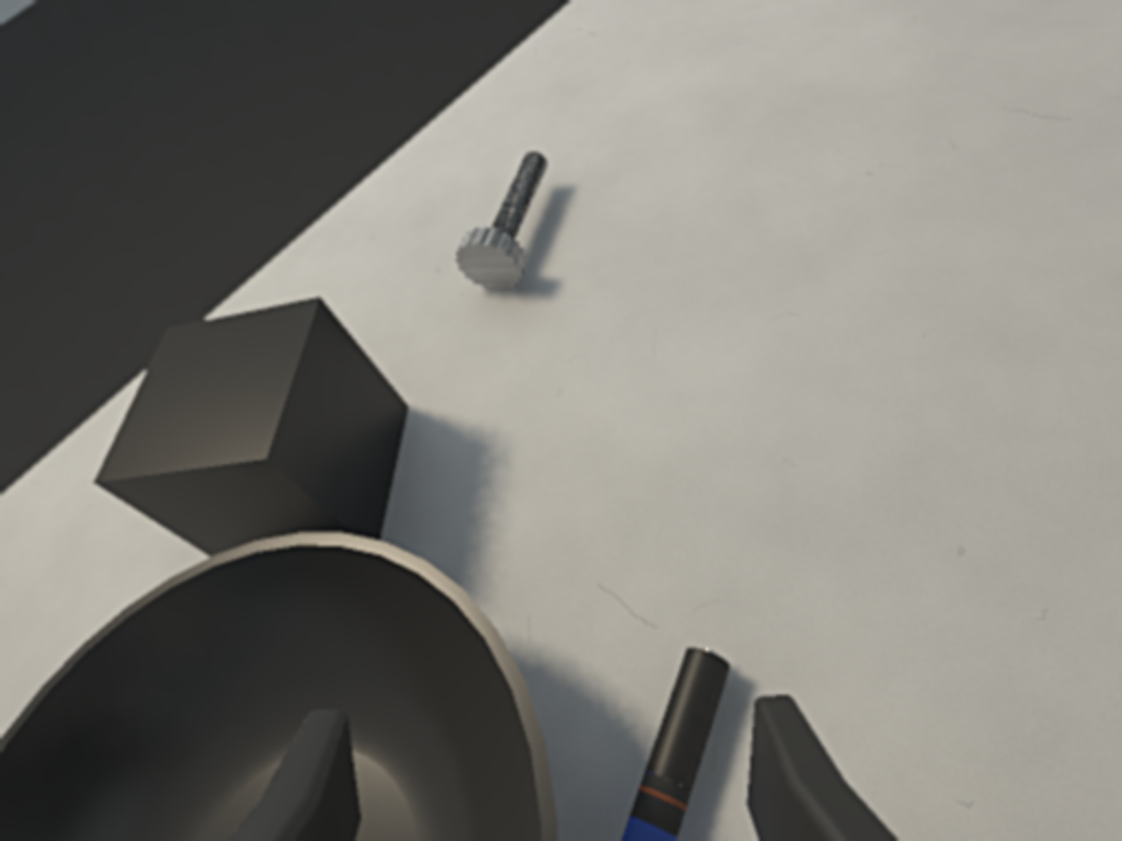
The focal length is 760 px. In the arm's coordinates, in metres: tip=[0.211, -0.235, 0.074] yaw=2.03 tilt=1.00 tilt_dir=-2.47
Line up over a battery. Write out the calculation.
Battery: pixel (678, 747)
Going straight down, the gripper lands at: (628, 812)
Error right in the image ≈ 0.013 m
Error up in the image ≈ 0.009 m
Image right, in the arm's axes = (cos(yaw), sin(yaw)) = (cos(2.03), sin(2.03)) = (-0.443, 0.896)
Image up, in the arm's axes = (-sin(yaw), cos(yaw)) = (-0.896, -0.443)
Move = error right × image right + error up × image up = 0.013 × (-0.443, 0.896) + 0.009 × (-0.896, -0.443) = (-0.014, 0.008) m
New position = tip + move = (0.211, -0.235) + (-0.014, 0.008) = (0.197, -0.227) m
Distance to move = √((-0.014)² + 0.008²) = 0.016 m
Lined up already (within 0.02 m)? 0.016 < 0.02, so yes
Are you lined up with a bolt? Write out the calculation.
Bolt: pixel (496, 248)
Going straight down, the gripper lands at: (628, 812)
Error right in the image ≈ -0.027 m
Error up in the image ≈ 0.169 m
Image right, in the arm's axes = (cos(yaw), sin(yaw)) = (cos(2.03), sin(2.03)) = (-0.443, 0.896)
Image up, in the arm's axes = (-sin(yaw), cos(yaw)) = (-0.896, -0.443)
Move = error right × image right + error up × image up = -0.027 × (-0.443, 0.896) + 0.169 × (-0.896, -0.443) = (-0.139, -0.099) m
New position = tip + move = (0.211, -0.235) + (-0.139, -0.099) = (0.072, -0.334) m
Distance to move = √((-0.139)² + (-0.099)²) = 0.171 m
Lined up (within 0.02 m)? 0.171 ≥ 0.02, so no
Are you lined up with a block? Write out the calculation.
Block: pixel (259, 432)
Going straight down, the gripper lands at: (628, 812)
Error right in the image ≈ -0.074 m
Error up in the image ≈ 0.083 m
Image right, in the arm's axes = (cos(yaw), sin(yaw)) = (cos(2.03), sin(2.03)) = (-0.443, 0.896)
Image up, in the arm's axes = (-sin(yaw), cos(yaw)) = (-0.896, -0.443)
Move = error right × image right + error up × image up = -0.074 × (-0.443, 0.896) + 0.083 × (-0.896, -0.443) = (-0.042, -0.103) m
New position = tip + move = (0.211, -0.235) + (-0.042, -0.103) = (0.169, -0.338) m
Distance to move = √((-0.042)² + (-0.103)²) = 0.111 m
Lined up (within 0.02 m)? 0.111 ≥ 0.02, so no
